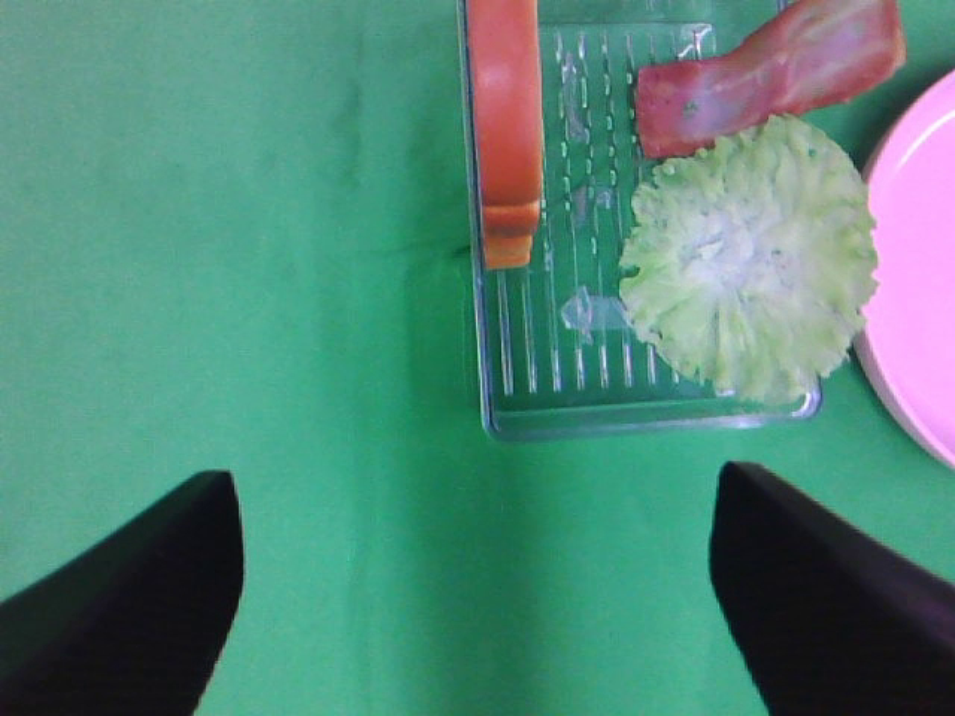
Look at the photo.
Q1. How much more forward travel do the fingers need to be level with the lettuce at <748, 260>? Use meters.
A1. 0.204

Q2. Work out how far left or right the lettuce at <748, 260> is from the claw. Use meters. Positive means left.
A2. -0.121

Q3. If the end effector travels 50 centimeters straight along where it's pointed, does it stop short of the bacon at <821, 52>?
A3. no

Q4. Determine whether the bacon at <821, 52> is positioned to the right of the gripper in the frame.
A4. yes

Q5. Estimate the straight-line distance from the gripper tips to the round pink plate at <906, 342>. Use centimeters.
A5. 30.1

